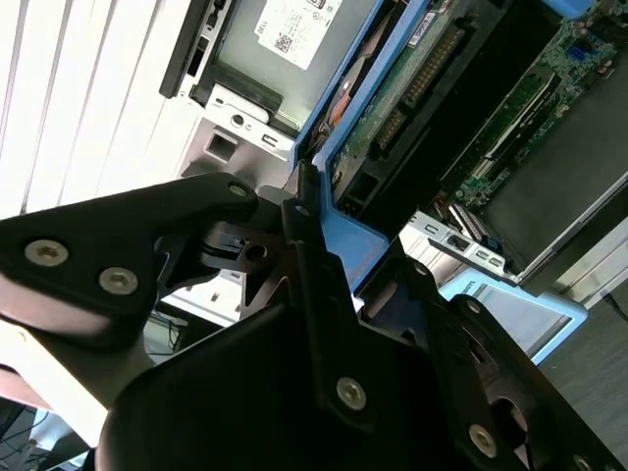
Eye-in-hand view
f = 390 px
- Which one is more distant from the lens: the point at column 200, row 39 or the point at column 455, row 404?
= point at column 200, row 39
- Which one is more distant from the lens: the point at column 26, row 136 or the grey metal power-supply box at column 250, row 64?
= point at column 26, row 136
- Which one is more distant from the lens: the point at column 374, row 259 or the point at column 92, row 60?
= point at column 92, row 60
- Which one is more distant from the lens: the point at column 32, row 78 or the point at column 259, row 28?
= point at column 32, row 78
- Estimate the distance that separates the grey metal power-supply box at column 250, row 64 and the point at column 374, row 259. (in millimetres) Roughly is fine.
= 195
